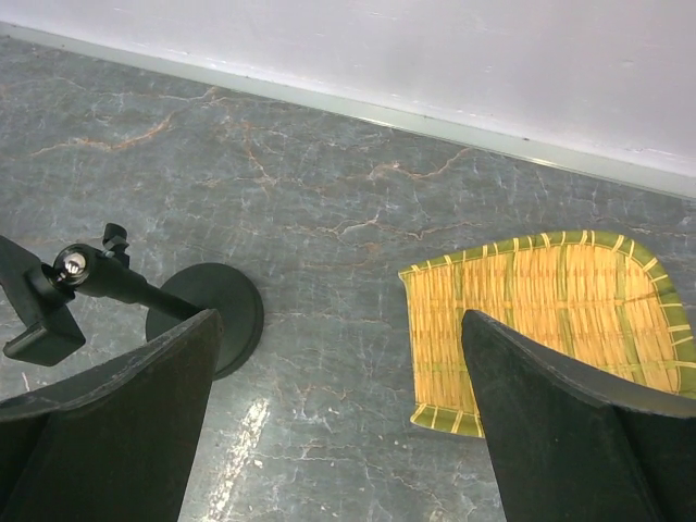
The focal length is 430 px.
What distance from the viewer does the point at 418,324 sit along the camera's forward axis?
1.154 ft

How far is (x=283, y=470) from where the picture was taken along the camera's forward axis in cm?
35.1

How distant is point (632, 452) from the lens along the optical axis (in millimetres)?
62

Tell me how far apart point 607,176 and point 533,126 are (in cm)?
8.5

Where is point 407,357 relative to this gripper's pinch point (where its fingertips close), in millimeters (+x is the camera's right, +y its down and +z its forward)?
(55, 62, 220)

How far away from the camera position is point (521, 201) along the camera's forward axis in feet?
1.32

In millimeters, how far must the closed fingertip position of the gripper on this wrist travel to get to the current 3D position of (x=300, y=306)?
253

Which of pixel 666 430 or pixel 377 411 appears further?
pixel 377 411

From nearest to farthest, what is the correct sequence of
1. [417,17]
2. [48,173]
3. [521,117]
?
[417,17], [521,117], [48,173]

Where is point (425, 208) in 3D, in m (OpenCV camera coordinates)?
(0.078, -0.052, 0.415)

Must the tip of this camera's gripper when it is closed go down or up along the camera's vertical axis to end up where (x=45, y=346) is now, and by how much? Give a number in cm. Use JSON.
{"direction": "down", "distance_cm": 2.4}

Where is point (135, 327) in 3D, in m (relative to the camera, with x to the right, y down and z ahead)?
(-0.206, 0.064, 0.412)

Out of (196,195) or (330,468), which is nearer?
(330,468)

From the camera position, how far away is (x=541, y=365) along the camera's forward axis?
0.307 feet

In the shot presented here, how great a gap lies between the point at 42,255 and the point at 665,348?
593mm

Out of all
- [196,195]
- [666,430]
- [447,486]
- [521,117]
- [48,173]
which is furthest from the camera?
[48,173]

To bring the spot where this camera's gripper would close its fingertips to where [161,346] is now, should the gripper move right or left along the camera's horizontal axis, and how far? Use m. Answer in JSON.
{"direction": "left", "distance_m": 0.045}

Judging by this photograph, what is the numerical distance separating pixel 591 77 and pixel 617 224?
0.431ft

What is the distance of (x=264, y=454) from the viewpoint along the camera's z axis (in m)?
0.36

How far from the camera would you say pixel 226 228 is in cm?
43.6

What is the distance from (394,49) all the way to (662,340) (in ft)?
1.11

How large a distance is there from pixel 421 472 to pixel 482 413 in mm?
242

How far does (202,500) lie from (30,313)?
0.731ft

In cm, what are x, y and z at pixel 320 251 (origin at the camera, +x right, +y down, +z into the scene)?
(-2.5, -1.0, 41.4)

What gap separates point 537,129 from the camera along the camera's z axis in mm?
427

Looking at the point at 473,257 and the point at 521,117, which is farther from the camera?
the point at 521,117

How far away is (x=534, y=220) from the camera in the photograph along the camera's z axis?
1.300ft
